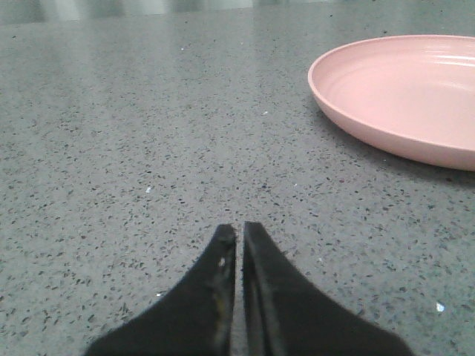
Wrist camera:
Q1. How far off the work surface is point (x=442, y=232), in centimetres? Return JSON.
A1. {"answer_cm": 0.0}

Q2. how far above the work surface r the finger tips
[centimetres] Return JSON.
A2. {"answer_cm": 4.1}

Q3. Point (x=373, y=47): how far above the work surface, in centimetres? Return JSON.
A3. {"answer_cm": 2.6}

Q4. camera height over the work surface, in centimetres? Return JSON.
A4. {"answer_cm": 13.3}

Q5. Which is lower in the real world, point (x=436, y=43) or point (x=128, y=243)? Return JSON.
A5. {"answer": "point (x=128, y=243)"}

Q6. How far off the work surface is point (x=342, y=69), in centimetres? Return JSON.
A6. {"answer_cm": 1.7}

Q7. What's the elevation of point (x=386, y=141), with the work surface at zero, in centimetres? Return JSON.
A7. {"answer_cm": 2.3}

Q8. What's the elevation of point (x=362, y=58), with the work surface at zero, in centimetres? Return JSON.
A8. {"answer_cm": 2.0}

